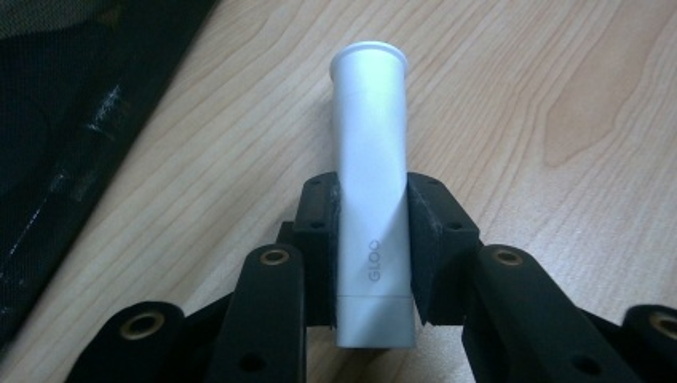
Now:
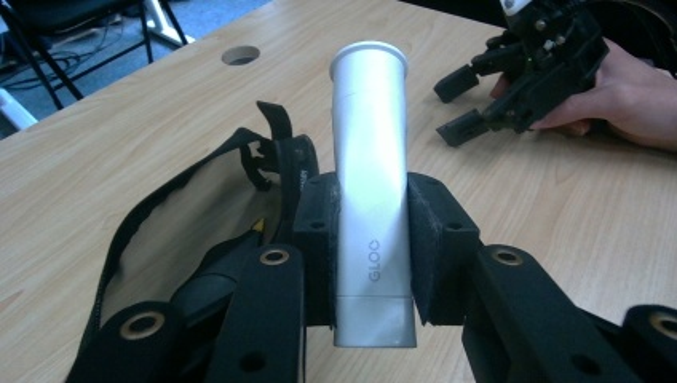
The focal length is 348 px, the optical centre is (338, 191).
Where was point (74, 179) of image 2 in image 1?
out of view
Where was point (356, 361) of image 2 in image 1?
hidden
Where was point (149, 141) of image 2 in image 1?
out of view
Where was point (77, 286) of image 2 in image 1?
out of view
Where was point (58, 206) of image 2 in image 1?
out of view
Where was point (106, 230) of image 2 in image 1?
out of view
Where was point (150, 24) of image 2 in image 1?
out of view
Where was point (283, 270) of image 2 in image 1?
on the gripper
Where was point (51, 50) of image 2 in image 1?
out of view
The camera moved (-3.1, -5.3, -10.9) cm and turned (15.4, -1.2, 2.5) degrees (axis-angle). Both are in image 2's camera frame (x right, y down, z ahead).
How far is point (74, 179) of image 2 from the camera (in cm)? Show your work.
In image 1: out of view, so can't triangulate
Depth ≈ 31.7 cm
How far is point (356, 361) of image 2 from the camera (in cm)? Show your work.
In image 1: hidden, so can't triangulate
Depth ≈ 21.1 cm
